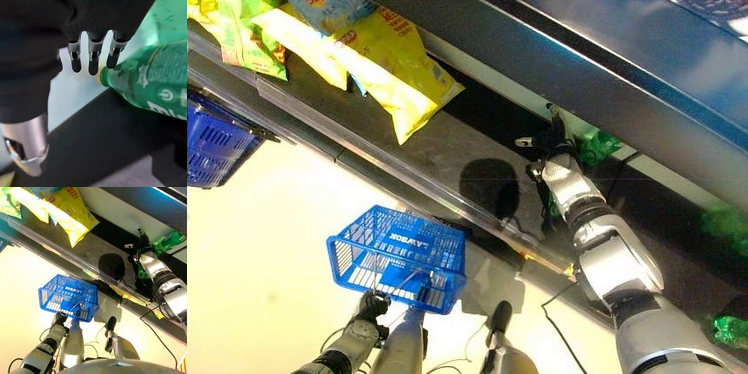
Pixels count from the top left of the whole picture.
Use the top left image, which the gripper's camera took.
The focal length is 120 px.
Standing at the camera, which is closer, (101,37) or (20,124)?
(20,124)

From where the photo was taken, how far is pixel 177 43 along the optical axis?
0.323ft

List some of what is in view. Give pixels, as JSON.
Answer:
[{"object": "green bottle", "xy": [160, 84]}]

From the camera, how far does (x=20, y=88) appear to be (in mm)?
58

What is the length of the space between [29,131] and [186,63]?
0.351 ft

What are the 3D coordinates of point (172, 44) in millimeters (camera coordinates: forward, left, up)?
(101, -57, 36)

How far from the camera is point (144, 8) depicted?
0.07 meters

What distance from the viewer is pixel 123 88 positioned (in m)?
0.15

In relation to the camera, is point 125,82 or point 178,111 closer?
point 178,111

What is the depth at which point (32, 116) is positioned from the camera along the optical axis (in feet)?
0.24

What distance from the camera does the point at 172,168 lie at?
0.10 metres

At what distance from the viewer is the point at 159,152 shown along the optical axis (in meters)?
0.11

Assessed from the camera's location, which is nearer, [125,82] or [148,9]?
[148,9]

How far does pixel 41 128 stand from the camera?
8.4cm

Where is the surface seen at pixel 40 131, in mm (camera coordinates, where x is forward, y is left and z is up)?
(84, 39, -28)

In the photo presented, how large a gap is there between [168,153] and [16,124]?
11.7 cm

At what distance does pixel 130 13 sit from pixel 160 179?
0.372 ft

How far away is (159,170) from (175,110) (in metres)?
0.05
